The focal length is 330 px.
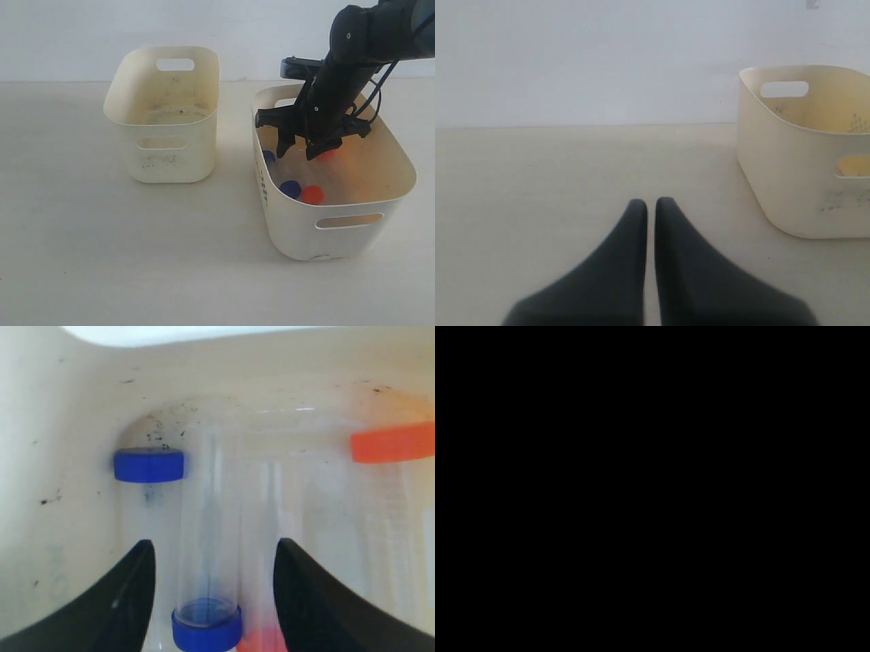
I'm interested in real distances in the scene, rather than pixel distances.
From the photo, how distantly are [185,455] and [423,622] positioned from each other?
0.436 ft

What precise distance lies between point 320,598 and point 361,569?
87 mm

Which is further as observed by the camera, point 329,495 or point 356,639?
point 329,495

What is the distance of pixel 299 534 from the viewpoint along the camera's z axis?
0.158 metres

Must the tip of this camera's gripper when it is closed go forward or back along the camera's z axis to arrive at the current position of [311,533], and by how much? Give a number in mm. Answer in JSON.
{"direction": "forward", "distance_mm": 36}

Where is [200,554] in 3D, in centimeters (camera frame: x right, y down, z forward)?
(-0.8, 4.1, 17.2)

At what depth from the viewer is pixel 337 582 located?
3.44 inches

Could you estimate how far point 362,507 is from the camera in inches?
5.97

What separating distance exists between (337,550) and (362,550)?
11 millimetres

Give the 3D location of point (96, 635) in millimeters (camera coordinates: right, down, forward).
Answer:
(-23, 31, 64)

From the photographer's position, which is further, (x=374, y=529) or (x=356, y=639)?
(x=374, y=529)

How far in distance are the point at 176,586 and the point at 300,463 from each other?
0.293 feet

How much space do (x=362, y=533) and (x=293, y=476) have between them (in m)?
0.040

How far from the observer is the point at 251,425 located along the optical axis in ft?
0.511

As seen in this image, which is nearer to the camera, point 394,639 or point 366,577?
point 394,639

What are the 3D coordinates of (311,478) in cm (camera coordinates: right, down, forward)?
(4.4, 0.2, 15.4)

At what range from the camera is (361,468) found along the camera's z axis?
15.0cm

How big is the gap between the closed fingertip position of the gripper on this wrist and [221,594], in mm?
59

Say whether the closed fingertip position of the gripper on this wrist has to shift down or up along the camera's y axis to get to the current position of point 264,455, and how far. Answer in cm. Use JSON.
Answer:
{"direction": "up", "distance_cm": 4.1}

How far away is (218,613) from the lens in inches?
6.59

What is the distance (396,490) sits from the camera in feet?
0.486

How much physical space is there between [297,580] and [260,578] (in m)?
0.080

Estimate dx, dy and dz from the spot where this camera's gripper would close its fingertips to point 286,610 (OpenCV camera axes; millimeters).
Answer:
(22, 10, -17)

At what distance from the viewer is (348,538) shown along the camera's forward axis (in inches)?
6.06

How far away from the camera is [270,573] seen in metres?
0.166
